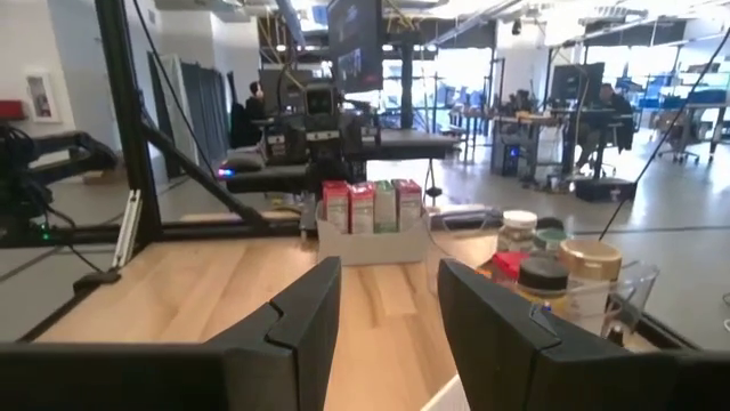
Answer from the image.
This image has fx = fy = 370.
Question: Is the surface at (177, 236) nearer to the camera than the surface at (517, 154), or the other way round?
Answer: surface at (177, 236)

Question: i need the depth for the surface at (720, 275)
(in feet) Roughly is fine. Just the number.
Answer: 8

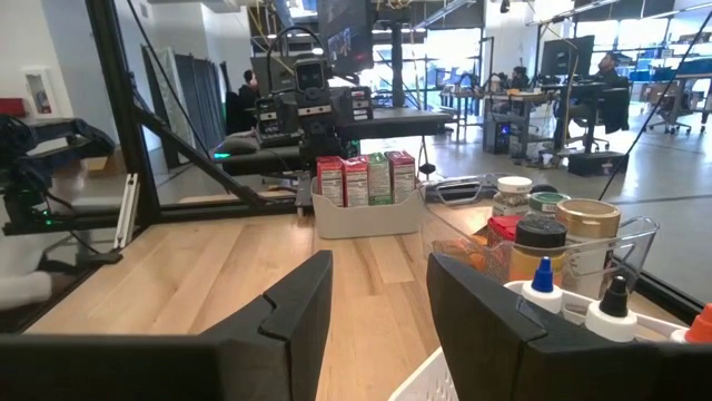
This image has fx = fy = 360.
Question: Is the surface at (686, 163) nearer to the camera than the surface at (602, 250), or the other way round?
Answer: surface at (602, 250)

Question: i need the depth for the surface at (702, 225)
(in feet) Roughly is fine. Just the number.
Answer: 8

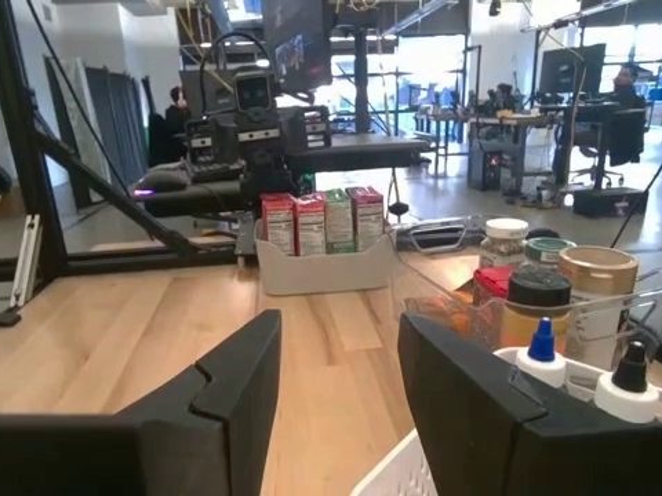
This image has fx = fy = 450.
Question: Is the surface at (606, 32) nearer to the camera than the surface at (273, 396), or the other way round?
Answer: surface at (273, 396)

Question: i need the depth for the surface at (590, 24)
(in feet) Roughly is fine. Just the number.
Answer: 15

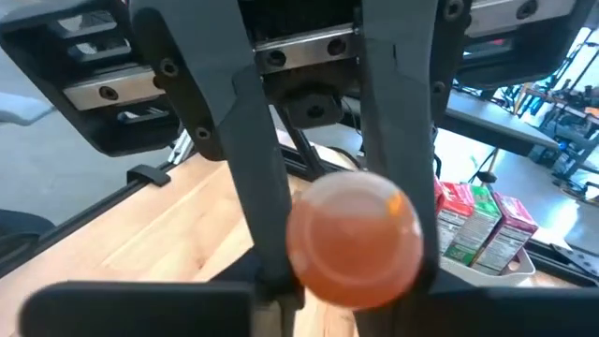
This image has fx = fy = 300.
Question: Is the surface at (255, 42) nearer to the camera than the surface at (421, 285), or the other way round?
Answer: surface at (421, 285)

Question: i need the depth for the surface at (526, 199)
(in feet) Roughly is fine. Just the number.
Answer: 10

